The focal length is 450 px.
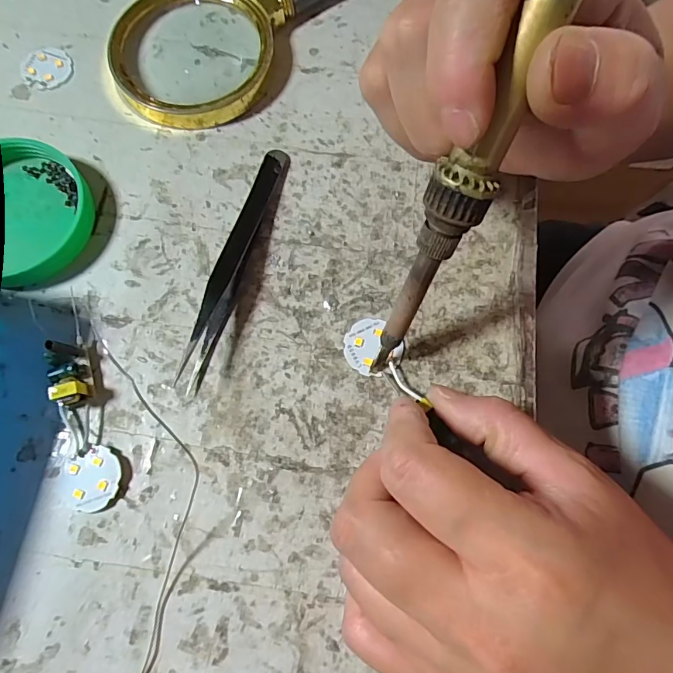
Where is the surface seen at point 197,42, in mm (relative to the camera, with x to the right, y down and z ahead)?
(-68, -145, 222)

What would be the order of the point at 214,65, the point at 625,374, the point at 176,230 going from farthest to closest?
the point at 625,374
the point at 214,65
the point at 176,230

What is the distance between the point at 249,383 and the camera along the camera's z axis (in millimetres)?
182

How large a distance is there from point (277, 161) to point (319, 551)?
16.6 cm

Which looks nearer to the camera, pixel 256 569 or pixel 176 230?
pixel 256 569

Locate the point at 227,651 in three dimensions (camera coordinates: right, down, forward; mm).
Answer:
(-38, 109, 156)

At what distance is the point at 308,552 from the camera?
0.166 meters

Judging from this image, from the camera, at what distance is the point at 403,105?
0.126 m

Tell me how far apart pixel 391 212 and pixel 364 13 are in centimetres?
11.7

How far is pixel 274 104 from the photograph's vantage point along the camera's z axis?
21.8cm

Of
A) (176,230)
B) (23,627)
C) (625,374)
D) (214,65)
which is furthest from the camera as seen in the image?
(625,374)

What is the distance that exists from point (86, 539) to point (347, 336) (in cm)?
12.3

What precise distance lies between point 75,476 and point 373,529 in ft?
0.382

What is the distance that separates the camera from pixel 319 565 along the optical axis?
0.164m

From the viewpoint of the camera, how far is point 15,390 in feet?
0.590

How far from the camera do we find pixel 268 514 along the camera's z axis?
169 mm

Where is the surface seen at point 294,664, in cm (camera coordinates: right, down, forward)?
(-1.5, 11.3, 15.6)

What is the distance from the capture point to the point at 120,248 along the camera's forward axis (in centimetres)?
19.6

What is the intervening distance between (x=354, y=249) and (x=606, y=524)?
0.439 ft

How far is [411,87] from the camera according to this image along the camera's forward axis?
0.121m

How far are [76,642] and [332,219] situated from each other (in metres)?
0.186

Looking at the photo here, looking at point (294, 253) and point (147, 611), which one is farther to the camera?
point (294, 253)

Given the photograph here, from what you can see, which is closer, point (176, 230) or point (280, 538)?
point (280, 538)
